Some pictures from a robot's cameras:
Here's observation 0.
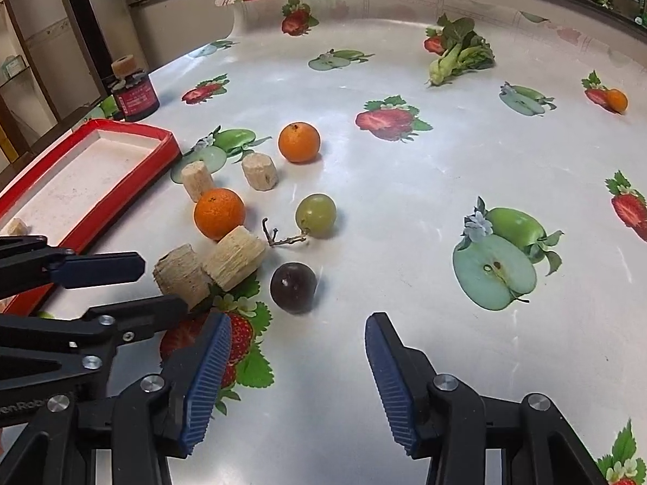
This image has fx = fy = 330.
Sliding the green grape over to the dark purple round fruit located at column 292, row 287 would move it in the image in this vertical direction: down.
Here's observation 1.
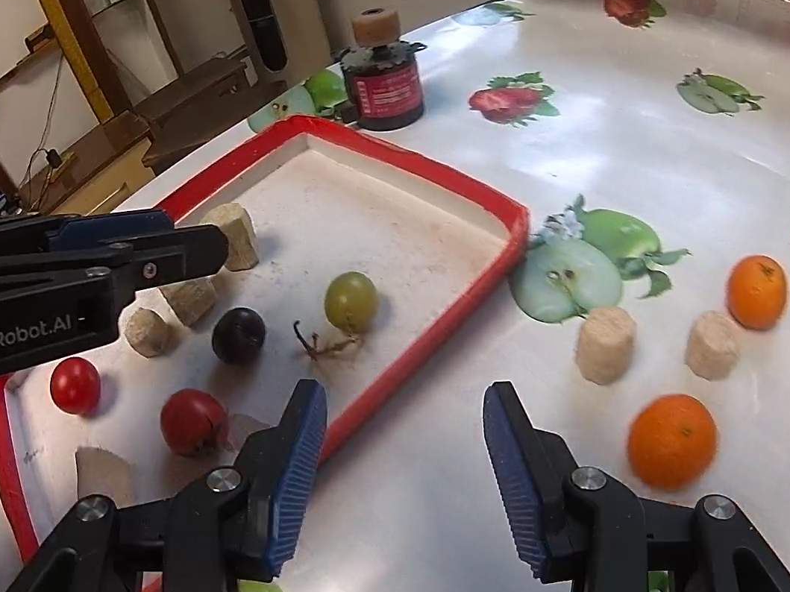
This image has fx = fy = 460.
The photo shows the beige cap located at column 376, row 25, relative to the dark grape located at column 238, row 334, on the right.
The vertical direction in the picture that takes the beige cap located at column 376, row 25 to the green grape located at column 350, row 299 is down.
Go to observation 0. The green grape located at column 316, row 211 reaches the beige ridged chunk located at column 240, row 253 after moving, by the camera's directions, 1.8 in to the left, 1.0 in down and 0.6 in back.
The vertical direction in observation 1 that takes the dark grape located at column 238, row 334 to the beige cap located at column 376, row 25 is up.
